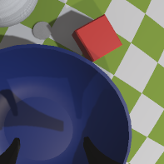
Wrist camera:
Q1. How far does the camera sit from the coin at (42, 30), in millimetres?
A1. The camera is 178 mm from the coin at (42, 30).

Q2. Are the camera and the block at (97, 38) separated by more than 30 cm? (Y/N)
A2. N

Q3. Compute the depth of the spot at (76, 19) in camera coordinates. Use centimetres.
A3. 18.4 cm or so.

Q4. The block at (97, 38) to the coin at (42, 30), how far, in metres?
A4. Estimated: 0.062 m.

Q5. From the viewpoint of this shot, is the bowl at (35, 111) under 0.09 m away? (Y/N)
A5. N

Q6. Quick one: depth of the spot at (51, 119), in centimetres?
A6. Approximately 18.9 cm.

